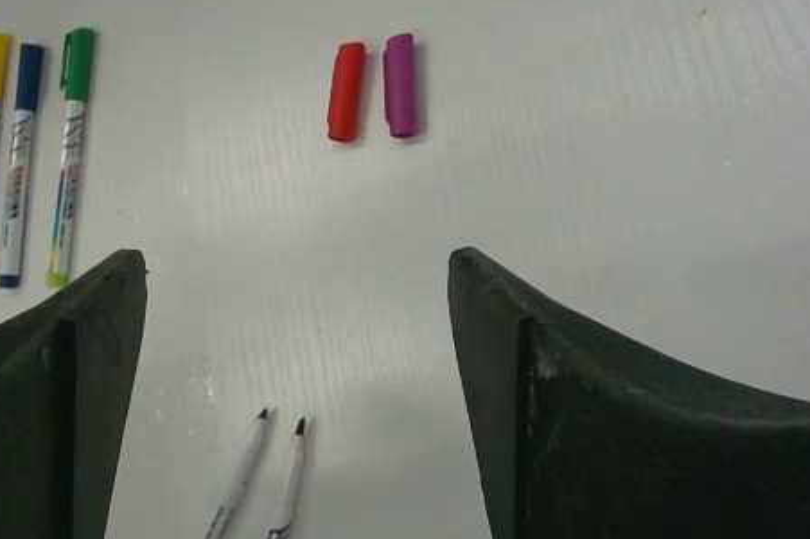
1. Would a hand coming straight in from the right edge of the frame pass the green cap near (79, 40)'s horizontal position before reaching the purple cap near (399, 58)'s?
No.
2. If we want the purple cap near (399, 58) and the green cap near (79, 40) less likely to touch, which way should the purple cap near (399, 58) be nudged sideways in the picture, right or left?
Right.
